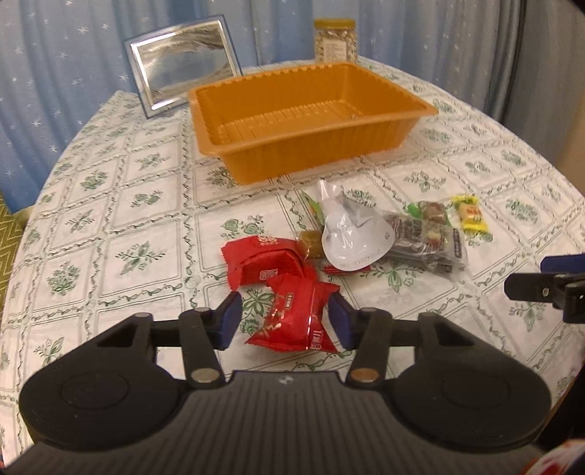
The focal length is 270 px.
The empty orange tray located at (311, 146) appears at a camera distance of 0.258 metres.
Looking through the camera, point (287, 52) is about 0.713 metres away.
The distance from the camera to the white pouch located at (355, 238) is 0.181 metres.
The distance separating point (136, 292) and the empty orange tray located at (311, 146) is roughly 0.207 metres.
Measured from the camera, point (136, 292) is 0.195 metres away.
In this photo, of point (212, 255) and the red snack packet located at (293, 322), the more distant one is point (212, 255).
